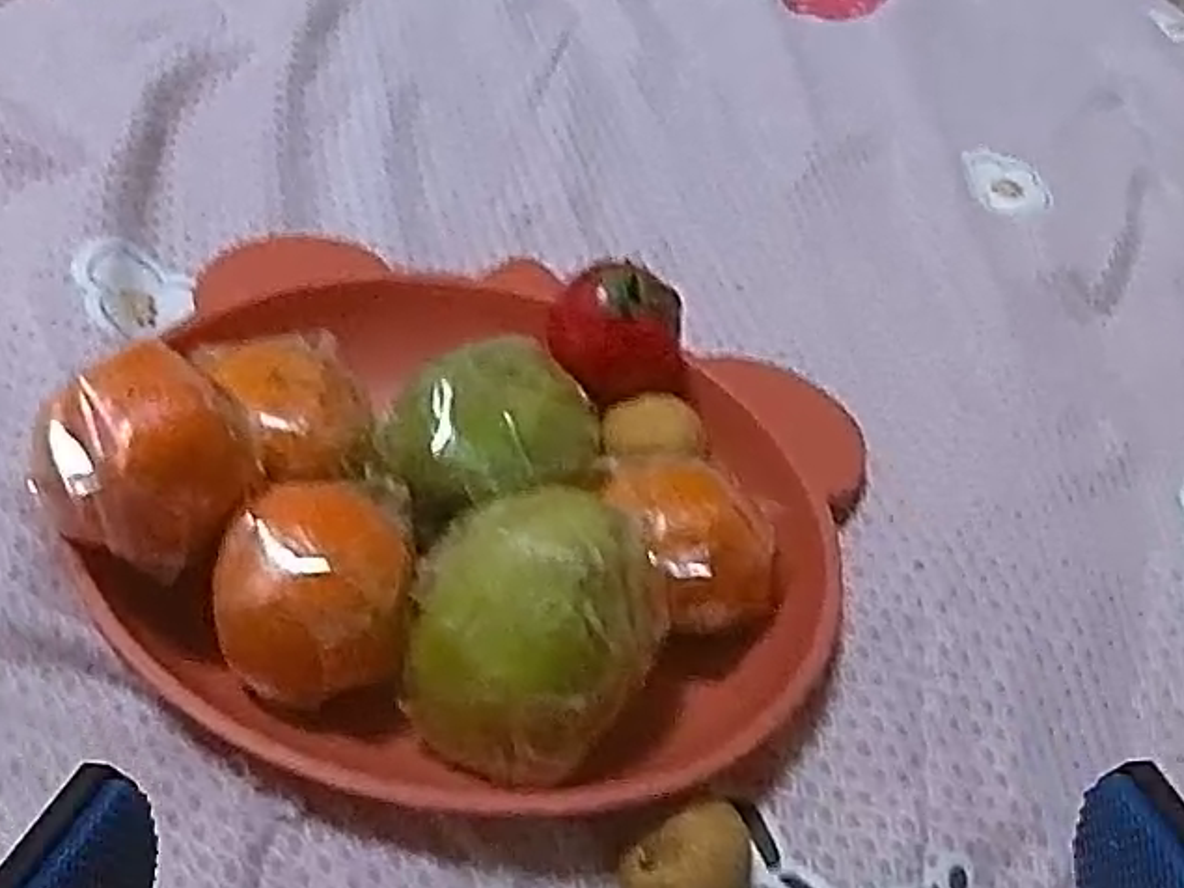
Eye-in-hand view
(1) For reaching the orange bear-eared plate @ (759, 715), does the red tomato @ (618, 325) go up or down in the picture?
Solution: down
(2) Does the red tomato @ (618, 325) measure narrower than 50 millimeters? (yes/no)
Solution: Yes.
